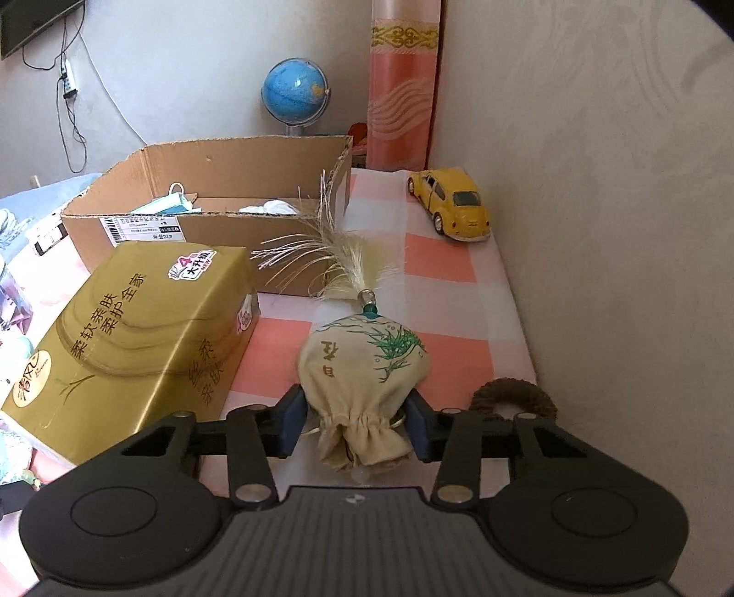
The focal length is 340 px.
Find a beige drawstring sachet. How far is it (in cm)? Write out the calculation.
Pixel: (363, 372)
Endpoints: (306, 398), (430, 364)
Size in the image = √((430 − 306)² + (398 − 364)²) = 129 px
True size ≈ 5.3 cm
Distance = focal length × true size ÷ size in the image = 340 × 5.3 ÷ 129 = 14.0 cm
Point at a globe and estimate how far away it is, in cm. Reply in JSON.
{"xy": [296, 92], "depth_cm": 81.3}
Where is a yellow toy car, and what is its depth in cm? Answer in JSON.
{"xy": [452, 205], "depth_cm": 27.0}
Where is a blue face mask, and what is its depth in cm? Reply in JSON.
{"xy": [170, 202], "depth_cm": 23.1}
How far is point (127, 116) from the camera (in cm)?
99.9
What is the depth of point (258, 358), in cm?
19.2
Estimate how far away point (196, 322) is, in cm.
13.3
